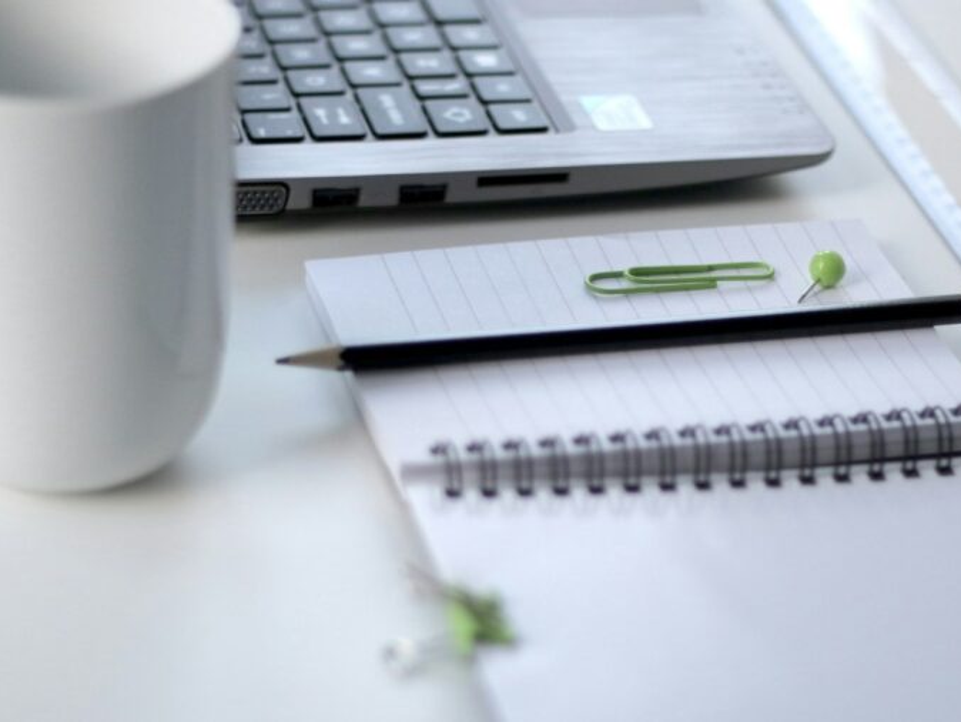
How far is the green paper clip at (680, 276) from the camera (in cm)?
78.4
